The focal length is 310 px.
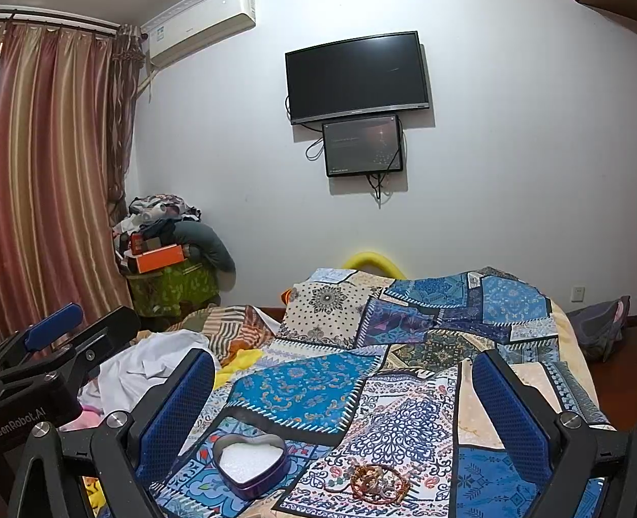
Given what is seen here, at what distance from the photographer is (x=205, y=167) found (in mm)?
1914

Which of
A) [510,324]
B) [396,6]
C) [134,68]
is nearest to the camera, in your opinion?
[510,324]

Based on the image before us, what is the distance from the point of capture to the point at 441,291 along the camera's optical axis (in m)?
0.95

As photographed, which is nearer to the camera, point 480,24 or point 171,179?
point 480,24

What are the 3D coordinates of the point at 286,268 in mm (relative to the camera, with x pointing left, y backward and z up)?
(194, -1901, -60)

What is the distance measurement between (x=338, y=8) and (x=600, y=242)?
2.01 m

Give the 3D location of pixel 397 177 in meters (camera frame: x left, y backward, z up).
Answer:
(-0.404, -1.558, 0.423)

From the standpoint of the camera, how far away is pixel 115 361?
2.867 feet

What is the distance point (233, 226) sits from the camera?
6.384 ft

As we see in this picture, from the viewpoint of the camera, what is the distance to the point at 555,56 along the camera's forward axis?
1063 millimetres

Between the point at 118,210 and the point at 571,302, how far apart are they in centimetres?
305.3

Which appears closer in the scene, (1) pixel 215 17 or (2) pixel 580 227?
(2) pixel 580 227

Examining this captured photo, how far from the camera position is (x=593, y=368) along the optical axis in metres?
1.01

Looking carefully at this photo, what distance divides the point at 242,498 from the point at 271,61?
6.493 ft

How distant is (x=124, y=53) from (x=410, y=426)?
2769 mm

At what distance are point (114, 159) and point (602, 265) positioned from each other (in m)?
3.25

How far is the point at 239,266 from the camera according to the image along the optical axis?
6.582 feet

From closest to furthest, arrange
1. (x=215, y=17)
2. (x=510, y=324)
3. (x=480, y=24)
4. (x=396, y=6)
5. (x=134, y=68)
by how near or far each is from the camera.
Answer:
(x=510, y=324) < (x=480, y=24) < (x=396, y=6) < (x=215, y=17) < (x=134, y=68)

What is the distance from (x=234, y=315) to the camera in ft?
4.25

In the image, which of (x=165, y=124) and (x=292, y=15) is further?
(x=165, y=124)

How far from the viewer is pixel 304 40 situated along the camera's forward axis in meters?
1.51

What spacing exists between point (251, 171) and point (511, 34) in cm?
172.0

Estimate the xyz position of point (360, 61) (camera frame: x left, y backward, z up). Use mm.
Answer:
(-201, -1389, 1027)
